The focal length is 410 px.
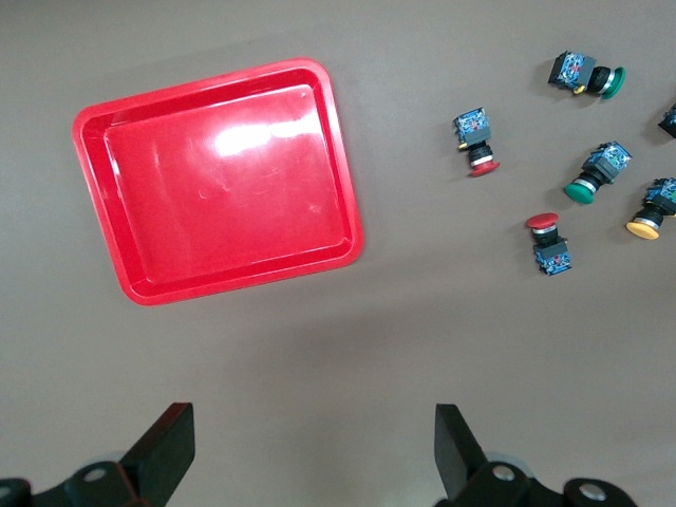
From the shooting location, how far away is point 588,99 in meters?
0.52

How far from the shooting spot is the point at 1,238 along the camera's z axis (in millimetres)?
568

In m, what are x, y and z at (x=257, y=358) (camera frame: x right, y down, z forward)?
(-0.125, 0.149, 0.607)

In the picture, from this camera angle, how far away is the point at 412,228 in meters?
0.56

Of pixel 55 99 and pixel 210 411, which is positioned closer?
pixel 55 99

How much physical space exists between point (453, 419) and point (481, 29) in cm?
52.3

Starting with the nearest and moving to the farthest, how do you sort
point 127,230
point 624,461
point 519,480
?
point 519,480, point 127,230, point 624,461

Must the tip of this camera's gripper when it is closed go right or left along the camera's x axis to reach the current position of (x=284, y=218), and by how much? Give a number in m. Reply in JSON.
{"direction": "left", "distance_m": 0.067}

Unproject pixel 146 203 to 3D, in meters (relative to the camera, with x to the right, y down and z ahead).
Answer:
(-0.266, -0.075, 0.556)

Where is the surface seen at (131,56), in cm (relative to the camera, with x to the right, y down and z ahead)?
(-26.6, -25.6, 51.5)

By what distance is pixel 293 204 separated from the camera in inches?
21.90

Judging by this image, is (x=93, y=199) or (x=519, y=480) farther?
(x=93, y=199)

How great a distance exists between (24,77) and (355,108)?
42.6cm

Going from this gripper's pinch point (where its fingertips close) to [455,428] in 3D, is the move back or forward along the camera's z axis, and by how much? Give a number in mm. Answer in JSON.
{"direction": "back", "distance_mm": 35}

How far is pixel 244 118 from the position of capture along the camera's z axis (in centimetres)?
53.1

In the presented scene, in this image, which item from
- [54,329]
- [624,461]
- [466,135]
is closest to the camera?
[466,135]

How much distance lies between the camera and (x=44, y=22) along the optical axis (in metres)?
0.51

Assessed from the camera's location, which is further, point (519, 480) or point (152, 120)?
point (152, 120)

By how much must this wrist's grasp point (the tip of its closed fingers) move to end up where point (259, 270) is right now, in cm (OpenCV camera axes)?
(-10.2, -4.5, 40.0)

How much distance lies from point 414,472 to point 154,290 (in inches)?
19.18

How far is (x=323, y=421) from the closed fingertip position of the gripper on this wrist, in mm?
504

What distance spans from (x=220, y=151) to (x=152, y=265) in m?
0.19

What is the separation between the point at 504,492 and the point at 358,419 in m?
0.57

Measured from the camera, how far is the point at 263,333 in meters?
0.60

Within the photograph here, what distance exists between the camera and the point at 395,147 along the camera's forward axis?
1.768 feet

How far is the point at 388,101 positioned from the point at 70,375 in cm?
61.2

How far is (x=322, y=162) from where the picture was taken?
0.54 m
